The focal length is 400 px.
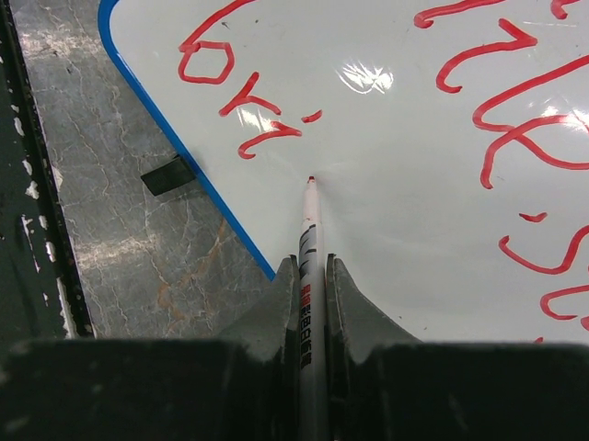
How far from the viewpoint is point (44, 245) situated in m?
0.22

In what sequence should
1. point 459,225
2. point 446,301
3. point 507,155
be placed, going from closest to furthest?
1. point 507,155
2. point 459,225
3. point 446,301

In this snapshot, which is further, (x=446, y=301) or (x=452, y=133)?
(x=446, y=301)

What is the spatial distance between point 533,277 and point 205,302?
0.18 m

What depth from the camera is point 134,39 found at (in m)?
0.19

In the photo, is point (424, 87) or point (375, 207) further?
point (375, 207)

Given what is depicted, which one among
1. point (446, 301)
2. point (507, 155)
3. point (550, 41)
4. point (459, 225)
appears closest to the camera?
point (550, 41)

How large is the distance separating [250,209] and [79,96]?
0.356 ft

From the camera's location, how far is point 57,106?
21.6 cm

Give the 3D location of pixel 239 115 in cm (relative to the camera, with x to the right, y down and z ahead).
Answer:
(-2.5, -5.0, 19.0)

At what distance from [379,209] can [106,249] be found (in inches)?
6.08

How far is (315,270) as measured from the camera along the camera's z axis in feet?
0.40

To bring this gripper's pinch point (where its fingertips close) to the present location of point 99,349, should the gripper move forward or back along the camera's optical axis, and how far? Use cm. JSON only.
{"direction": "back", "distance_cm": 11.4}

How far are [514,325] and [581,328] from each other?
0.095 ft

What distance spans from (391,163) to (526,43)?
67 mm

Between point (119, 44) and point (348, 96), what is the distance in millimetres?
113

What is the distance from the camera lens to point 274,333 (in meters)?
0.08

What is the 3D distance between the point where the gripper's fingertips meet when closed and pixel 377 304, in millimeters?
81

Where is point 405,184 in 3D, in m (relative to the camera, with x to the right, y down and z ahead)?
(0.050, -0.016, 0.177)

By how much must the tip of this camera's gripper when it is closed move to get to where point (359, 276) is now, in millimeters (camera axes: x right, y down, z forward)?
(26, 12, 61)

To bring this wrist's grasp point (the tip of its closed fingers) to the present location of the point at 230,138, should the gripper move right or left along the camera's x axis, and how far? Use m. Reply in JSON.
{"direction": "left", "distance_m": 0.040}

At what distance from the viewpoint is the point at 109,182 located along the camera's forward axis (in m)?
0.23

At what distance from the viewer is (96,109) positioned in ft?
0.72

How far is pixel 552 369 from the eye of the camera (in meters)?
0.03

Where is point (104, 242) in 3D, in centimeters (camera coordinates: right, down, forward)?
(-10.6, 1.2, 23.1)

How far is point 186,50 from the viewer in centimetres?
18.4

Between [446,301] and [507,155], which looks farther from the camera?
[446,301]
